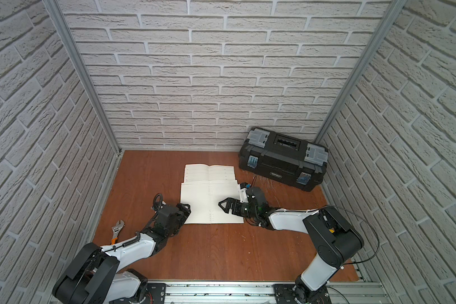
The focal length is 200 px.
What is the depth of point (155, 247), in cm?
63.8
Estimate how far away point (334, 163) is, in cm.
105.5
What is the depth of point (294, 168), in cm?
95.7
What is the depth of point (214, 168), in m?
1.139
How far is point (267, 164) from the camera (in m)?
1.007
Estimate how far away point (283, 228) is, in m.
0.646
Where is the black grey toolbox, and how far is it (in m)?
(296, 163), 0.949 m
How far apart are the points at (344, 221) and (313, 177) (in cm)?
47.2
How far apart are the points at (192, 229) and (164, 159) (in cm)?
47.2
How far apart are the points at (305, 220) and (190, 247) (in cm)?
51.6
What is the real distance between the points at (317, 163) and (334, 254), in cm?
56.7
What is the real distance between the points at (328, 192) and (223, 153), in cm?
61.6
